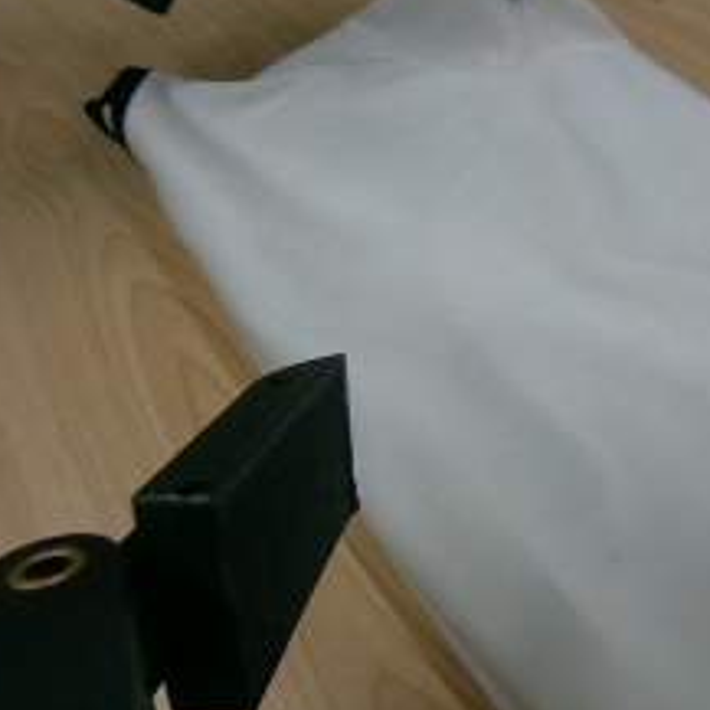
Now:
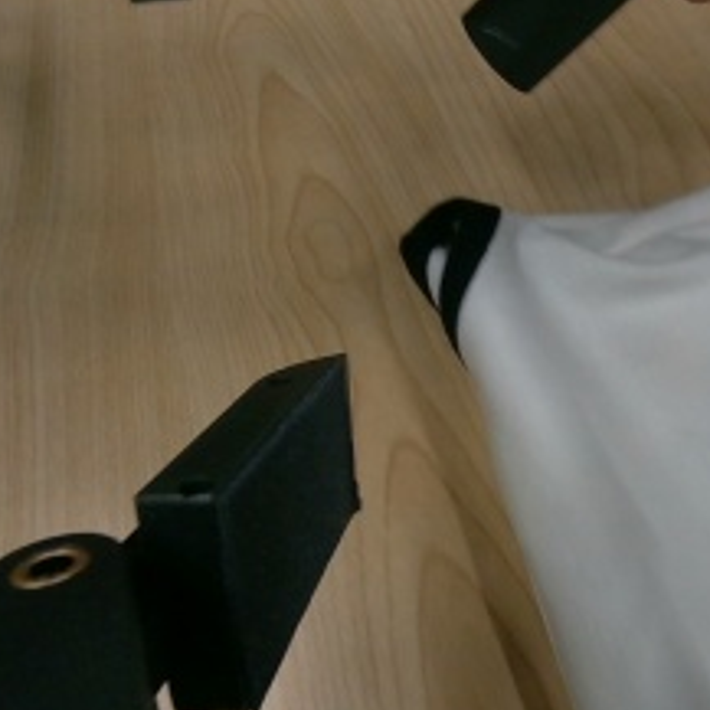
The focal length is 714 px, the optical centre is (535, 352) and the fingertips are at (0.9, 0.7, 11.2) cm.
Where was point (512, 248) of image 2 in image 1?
[163, 92]
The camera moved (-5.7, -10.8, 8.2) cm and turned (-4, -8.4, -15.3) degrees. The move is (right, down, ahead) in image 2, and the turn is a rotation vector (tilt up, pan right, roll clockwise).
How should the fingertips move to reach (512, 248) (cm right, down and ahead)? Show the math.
Same point in image 1: (163, 92)
Lens distortion: small
Corrected for the turn = (163, 92) rotated by (4, 8.4, 15.3) degrees = (361, -24)
Shift in y = -24 - 248 = -272 px
Pixels from centre = -24 - 352 = -376 px
Depth = (focal length · move down - pixels from centre · move ahead) / shift = (714 · (-10.8) - (-376) · 8.2) / (-272) = (-7711.2 - (-3083.2)) / (-272) = -4628 / (-272) = 17.0 cm
Right of the camera = (x - centre x) · depth / focal length = (512 - 535) · 17.0 / 714 = -0.5 cm
Down from the camera = (y - centre y) · depth / focal length = (248 - 352) · 17.0 / 714 = -2.5 cm
Offset = (right, down, depth) - fingertips = (-0.5, -2.5, 17.0) - (0.9, 0.7, 11.2) = (-1.4, -3.2, 5.8) cm
Would the fingertips close on that exact spot? no
